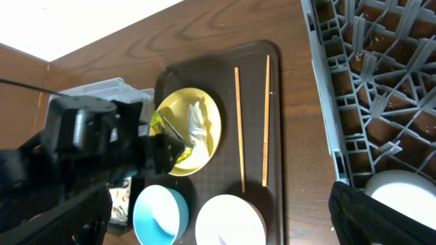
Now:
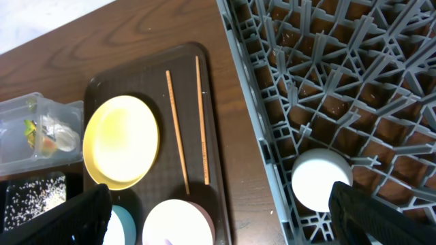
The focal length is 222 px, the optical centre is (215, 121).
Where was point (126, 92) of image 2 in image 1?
[193, 85]
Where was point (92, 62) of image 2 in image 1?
[166, 54]
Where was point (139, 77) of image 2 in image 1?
[208, 72]
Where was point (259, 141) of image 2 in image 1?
[334, 152]
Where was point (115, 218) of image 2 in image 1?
[172, 201]
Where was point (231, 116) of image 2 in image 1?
[299, 121]
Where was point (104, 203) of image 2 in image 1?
on the gripper
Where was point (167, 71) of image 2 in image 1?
[236, 67]
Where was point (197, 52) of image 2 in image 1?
[269, 50]
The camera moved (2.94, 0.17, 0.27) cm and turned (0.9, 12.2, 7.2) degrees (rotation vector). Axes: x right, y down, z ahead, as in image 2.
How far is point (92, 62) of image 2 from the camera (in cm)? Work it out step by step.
Match in image 1: (166, 54)
Lens distortion: small
Without the rotation = (166, 54) rotated by (-0.9, -12.2, -7.2) degrees = (105, 63)
Shift in x = 105 - 92 = 13 px
Pixels from centre = 105 - 215 = -110 px
Depth = (focal length * move right - pixels from centre * move ahead) / shift = (222 * 2.94 - (-110) * 0.27) / 13 = (652.68 - (-29.7)) / 13 = 682.38 / 13 = 52.5 cm
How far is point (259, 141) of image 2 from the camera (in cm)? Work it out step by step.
Match in image 1: (334, 152)
Lens distortion: small
Without the rotation = (334, 152) rotated by (-0.9, -12.2, -7.2) degrees = (282, 142)
Shift in x = 282 - 259 = 23 px
Pixels from centre = 282 - 215 = 67 px
Depth = (focal length * move right - pixels from centre * move ahead) / shift = (222 * 2.94 - 67 * 0.27) / 23 = (652.68 - 18.09) / 23 = 634.59 / 23 = 27.6 cm
